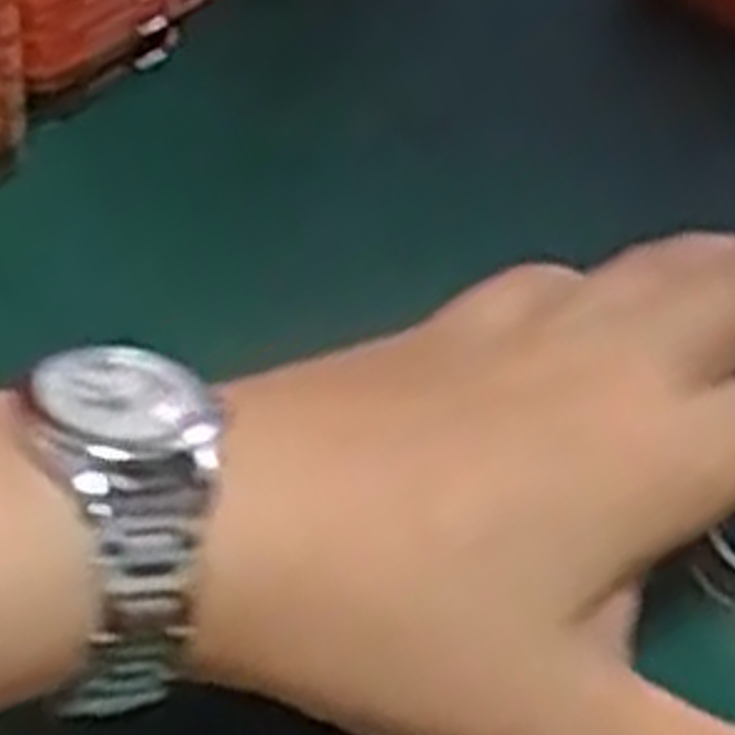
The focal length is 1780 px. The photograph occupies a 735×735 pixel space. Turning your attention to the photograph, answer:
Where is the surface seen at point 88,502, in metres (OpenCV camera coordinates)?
(-0.041, 0.020, 0.266)

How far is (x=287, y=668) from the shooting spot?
0.284 metres

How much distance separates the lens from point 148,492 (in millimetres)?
269

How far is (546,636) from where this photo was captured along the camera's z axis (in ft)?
0.966

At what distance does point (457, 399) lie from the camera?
0.310 metres

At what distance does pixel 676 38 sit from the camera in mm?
465

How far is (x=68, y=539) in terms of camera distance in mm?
263

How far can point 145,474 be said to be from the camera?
0.269 metres

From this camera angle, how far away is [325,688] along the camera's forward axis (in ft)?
0.948

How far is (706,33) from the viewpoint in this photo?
1.511ft

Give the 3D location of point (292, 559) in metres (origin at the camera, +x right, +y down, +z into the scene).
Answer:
(-0.011, 0.029, 0.277)
